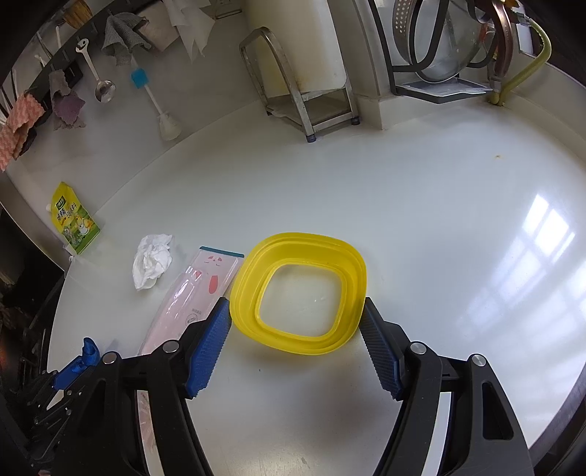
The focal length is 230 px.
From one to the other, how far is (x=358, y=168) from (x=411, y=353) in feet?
0.594

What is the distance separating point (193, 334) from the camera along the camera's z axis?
0.278 feet

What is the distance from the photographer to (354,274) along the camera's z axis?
13.1 centimetres

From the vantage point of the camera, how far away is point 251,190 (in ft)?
0.789

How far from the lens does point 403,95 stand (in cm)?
20.4

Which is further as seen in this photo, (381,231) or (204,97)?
(204,97)

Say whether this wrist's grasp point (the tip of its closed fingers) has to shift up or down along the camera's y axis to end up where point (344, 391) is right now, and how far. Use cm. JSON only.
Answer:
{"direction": "down", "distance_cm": 3.9}

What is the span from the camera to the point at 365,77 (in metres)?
0.209

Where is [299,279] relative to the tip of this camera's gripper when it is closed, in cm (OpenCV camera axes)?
(0.2, -1.7, 2.4)

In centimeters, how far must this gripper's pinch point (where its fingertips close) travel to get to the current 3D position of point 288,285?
2.7

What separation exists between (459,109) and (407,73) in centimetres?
13.9

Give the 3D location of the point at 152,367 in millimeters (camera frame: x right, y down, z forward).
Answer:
(-50, 41, 60)

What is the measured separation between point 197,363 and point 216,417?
0.074 metres

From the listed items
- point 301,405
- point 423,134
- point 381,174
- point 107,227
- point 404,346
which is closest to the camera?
point 404,346

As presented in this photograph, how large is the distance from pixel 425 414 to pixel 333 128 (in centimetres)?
31.2

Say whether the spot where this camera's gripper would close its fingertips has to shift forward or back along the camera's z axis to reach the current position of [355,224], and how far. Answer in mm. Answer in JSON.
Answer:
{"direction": "forward", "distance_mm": 37}

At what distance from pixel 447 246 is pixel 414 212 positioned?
0.039 meters

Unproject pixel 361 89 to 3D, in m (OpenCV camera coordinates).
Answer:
(0.086, -0.208, 0.228)

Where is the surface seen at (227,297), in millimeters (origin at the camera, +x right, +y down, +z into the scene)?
(-50, 35, 161)

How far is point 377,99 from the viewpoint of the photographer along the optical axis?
8.53 inches

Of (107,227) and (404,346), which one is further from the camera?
(107,227)

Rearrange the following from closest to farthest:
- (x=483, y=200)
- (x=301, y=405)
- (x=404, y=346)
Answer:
(x=404, y=346)
(x=301, y=405)
(x=483, y=200)

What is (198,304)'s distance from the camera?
0.165 m

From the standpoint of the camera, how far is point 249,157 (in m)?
0.300

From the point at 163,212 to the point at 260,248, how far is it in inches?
9.39

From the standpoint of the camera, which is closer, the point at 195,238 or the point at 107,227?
the point at 195,238

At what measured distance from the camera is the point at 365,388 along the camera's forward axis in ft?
0.322
